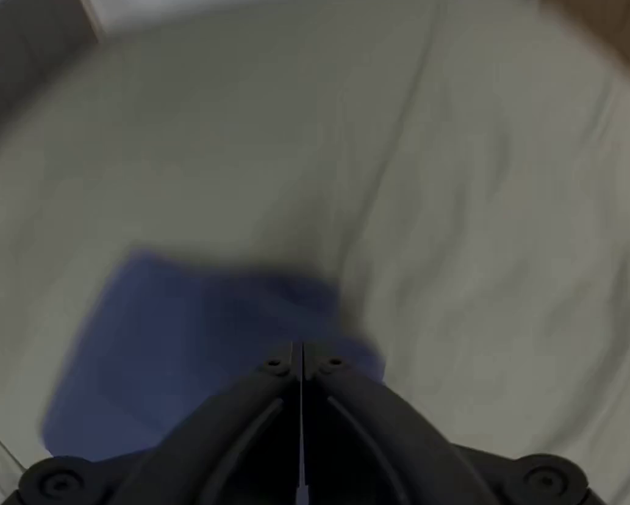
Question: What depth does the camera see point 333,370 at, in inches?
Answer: 3.6

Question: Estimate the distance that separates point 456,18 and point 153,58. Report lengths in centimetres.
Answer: 53.7

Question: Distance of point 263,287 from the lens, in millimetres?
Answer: 250

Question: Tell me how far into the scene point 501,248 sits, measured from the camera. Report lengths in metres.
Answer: 0.234

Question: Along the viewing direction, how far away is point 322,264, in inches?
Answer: 10.0

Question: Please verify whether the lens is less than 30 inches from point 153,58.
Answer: yes

